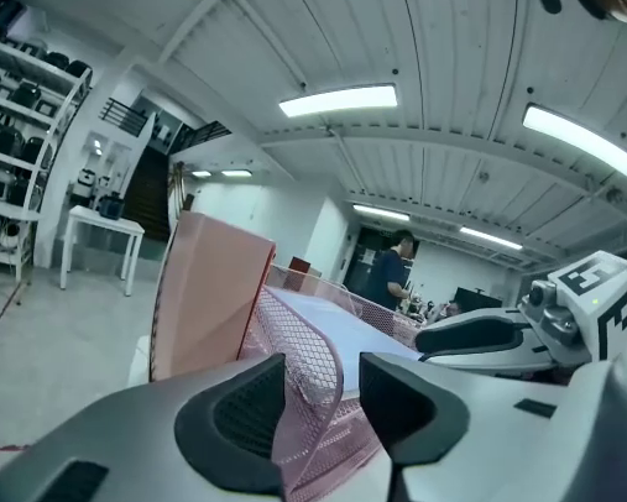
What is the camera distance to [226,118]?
8.061ft

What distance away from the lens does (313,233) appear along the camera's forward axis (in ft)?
11.855

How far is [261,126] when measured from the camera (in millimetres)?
2813

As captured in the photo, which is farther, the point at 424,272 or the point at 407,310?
the point at 424,272

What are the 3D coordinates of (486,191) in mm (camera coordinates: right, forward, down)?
(2508, 2061, -927)

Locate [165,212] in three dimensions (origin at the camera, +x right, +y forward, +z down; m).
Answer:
(-4.032, 4.357, -1.103)

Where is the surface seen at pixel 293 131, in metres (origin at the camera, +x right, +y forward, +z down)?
(-0.322, 2.668, -1.866)

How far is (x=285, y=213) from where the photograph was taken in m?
3.962

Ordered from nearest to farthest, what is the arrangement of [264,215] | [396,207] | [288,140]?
[288,140] < [396,207] < [264,215]

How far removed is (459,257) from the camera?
12.951 ft

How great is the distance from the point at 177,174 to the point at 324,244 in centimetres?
475.4

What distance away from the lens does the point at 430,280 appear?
414.0cm

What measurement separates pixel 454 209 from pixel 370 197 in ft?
5.740

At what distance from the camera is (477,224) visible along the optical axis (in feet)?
9.337

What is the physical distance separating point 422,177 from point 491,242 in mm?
2495

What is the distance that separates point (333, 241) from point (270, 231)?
1427 millimetres

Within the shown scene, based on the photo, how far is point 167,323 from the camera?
0.423 ft

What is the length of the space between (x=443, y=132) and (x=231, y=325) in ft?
8.210

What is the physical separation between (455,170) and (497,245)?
2.518 metres

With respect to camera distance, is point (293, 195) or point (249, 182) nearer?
point (293, 195)

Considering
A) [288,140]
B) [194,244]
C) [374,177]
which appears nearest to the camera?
[194,244]

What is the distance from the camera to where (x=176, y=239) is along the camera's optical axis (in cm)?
19.5

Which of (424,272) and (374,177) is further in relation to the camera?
(424,272)
